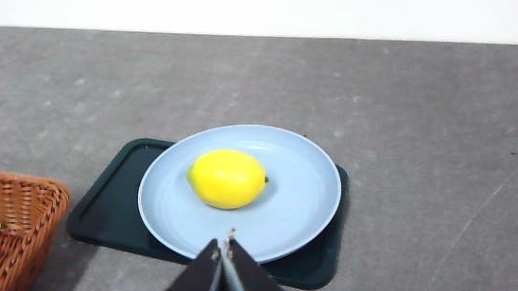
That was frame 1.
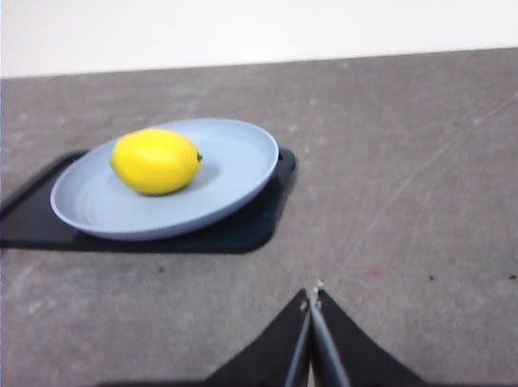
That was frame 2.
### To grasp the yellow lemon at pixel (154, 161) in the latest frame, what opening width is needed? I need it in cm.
The real width of the yellow lemon at pixel (154, 161) in the latest frame is roughly 7.4 centimetres.

